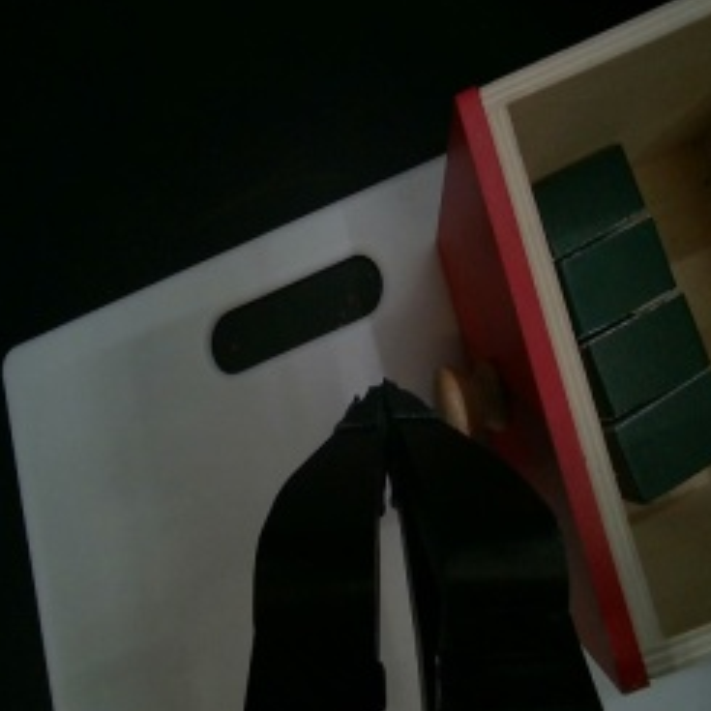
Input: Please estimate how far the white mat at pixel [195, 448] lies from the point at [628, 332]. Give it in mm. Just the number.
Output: 181
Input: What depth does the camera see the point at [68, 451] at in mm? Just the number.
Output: 218
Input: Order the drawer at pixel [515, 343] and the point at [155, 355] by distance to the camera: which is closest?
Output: drawer at pixel [515, 343]
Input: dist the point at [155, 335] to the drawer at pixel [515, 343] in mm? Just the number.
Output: 171
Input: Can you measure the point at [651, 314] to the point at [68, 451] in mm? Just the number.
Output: 251
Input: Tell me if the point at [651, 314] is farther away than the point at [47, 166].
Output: Nope.
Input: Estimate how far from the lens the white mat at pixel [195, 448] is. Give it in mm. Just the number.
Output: 213
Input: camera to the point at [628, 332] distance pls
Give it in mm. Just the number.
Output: 152
